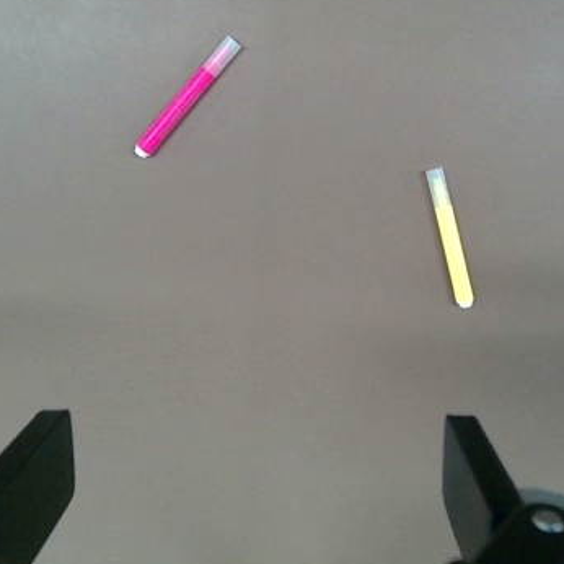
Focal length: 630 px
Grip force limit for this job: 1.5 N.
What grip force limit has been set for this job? 1.5 N
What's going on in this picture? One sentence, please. A pink and a yellow pen-like stick lie apart on a plain grayish-brown surface, with two black gripper jaws at the bottom corners.
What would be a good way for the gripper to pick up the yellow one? Line the jaws up across its narrow width and close them gently around the middle of the barrel.
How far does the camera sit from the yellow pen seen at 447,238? 579 mm.
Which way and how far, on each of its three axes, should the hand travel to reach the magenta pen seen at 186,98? 92 mm to the left, 103 mm up, 411 mm forward.
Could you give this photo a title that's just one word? Markers
